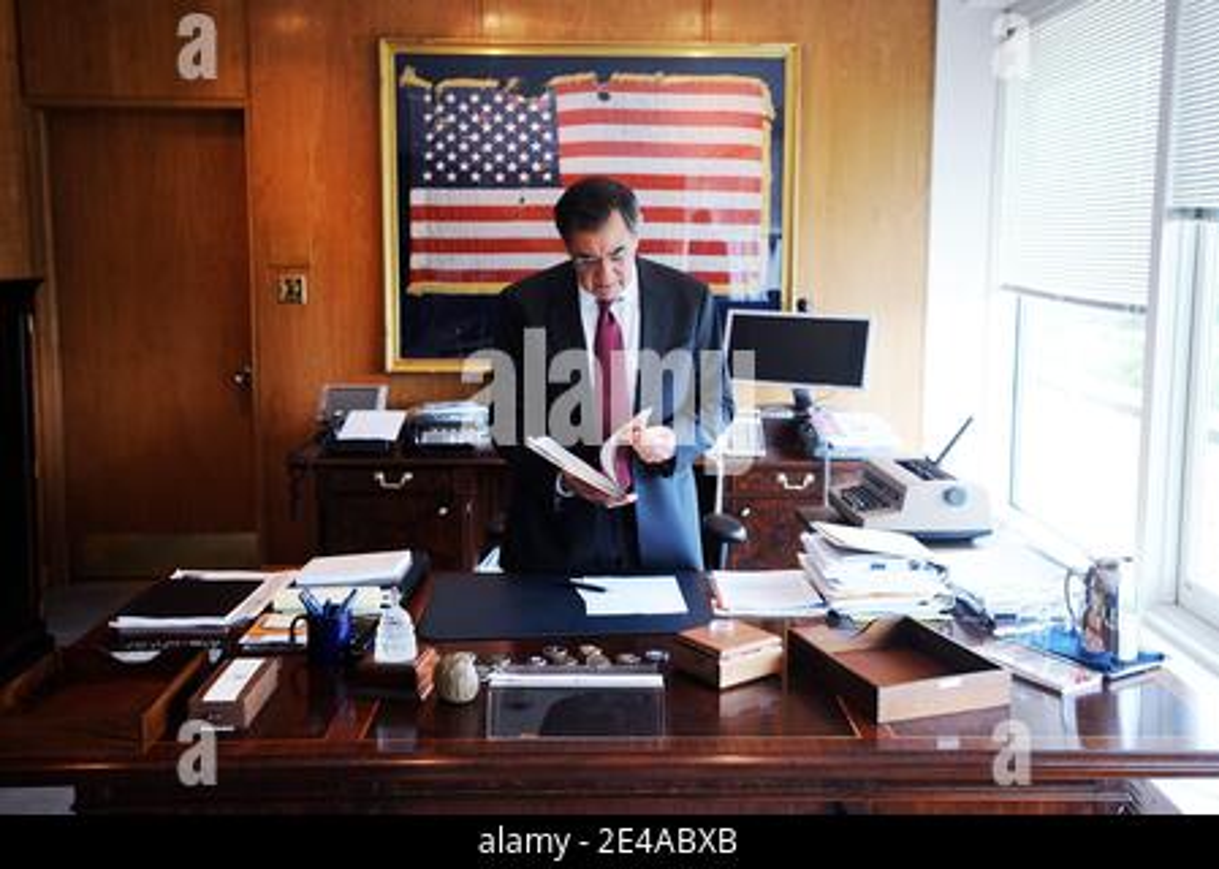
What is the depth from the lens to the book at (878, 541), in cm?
255.1
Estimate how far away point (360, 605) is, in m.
2.445
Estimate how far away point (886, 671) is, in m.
2.049
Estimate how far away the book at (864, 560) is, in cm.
249.0
